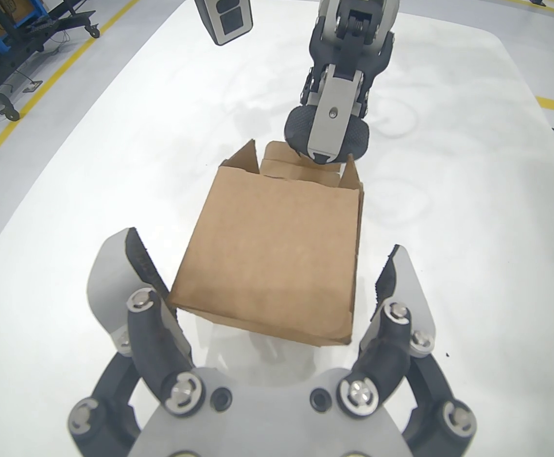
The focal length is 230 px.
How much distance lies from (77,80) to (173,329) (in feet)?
6.967

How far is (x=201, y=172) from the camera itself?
9.30 inches

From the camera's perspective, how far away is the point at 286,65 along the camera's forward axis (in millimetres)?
323

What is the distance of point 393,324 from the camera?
3.07 inches

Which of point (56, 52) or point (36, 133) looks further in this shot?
point (56, 52)

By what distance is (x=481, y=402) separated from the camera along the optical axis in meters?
0.144

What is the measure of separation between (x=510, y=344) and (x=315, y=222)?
0.616ft

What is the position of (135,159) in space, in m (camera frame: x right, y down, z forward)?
(-0.151, -0.074, 0.245)

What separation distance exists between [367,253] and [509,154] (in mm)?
222

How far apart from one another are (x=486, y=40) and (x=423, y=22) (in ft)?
0.374

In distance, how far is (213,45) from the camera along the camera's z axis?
1.153 ft

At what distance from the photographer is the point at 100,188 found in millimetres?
228

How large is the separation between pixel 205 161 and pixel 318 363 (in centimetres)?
21.2

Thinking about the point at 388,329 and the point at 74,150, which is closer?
the point at 388,329

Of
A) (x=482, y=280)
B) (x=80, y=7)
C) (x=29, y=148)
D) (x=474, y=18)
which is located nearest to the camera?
(x=482, y=280)

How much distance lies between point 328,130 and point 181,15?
46.6 cm

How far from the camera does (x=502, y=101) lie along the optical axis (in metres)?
0.296

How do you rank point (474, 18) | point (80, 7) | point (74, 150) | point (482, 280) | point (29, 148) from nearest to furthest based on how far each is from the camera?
point (482, 280) → point (74, 150) → point (29, 148) → point (474, 18) → point (80, 7)

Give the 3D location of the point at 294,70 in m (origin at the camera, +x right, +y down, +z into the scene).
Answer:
(0.024, -0.215, 0.318)

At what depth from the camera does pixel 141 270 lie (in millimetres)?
87

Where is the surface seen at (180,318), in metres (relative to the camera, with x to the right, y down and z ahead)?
(-0.073, 0.067, 0.171)

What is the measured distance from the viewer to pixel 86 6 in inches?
83.67
